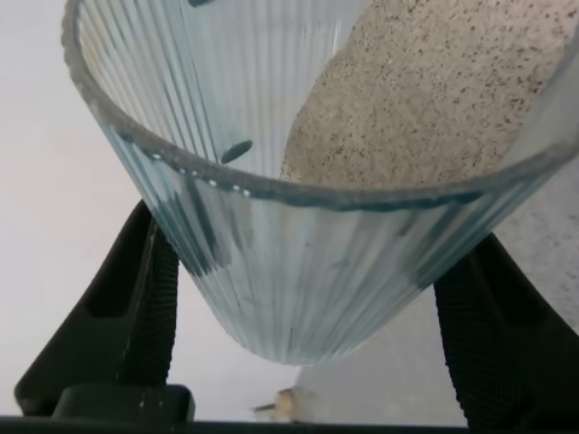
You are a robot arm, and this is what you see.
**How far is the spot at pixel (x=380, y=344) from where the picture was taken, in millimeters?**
Depth: 501 millimeters.

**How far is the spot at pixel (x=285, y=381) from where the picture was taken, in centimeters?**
About 102.7 centimeters from the camera.

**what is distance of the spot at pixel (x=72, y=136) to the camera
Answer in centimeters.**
It's roughly 38.4 centimeters from the lens.

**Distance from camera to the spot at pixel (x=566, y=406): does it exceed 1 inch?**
Yes

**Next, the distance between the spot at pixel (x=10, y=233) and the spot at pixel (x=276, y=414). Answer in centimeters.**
I get 94.2 centimeters.

